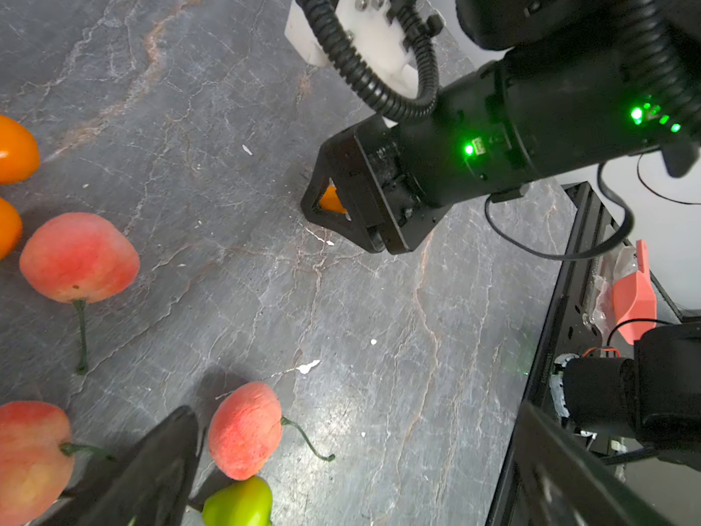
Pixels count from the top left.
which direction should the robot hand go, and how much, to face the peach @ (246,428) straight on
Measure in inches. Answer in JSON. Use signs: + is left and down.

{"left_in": 2.1, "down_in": 2.8}

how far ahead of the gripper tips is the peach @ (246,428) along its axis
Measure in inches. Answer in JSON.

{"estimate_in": 1.9}

